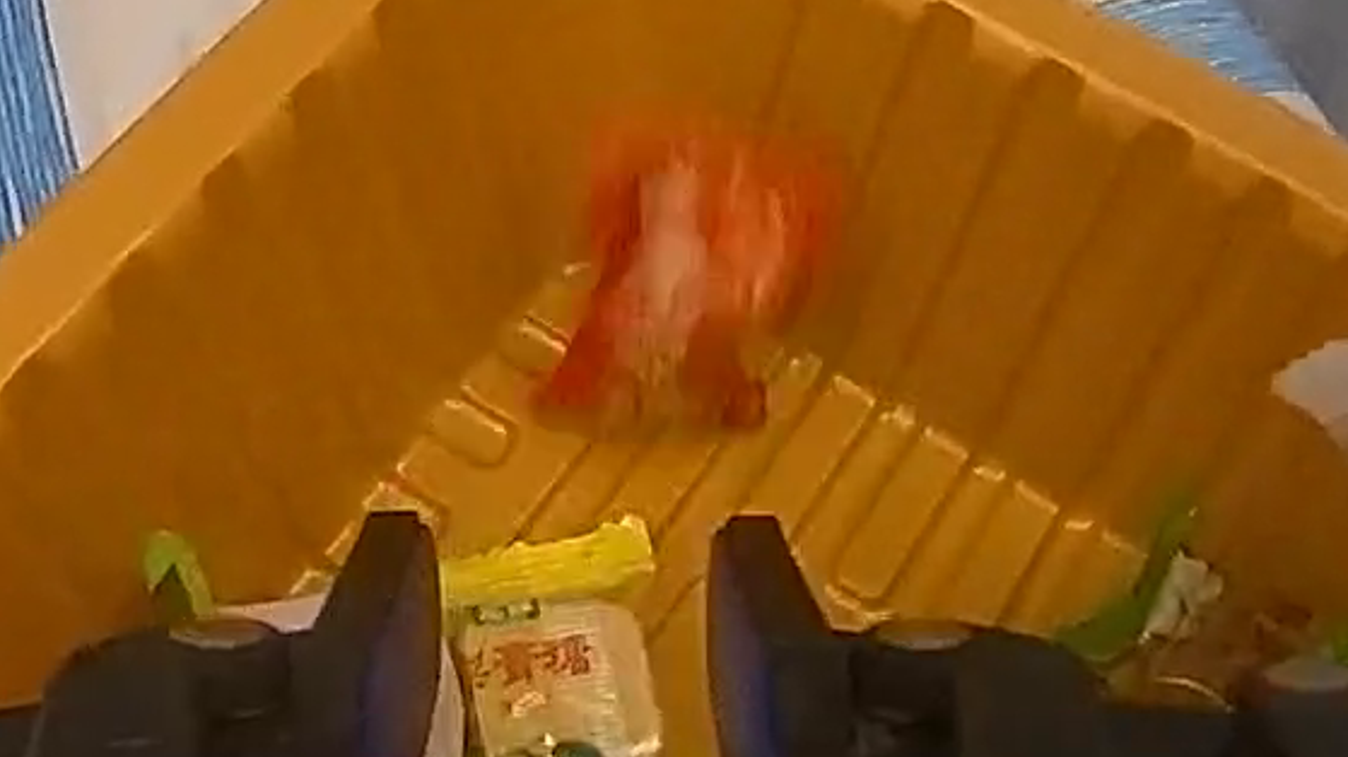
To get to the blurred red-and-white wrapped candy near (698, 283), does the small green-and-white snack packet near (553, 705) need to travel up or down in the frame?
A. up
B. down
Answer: A
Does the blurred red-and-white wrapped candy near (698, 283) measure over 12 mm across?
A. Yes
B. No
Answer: A
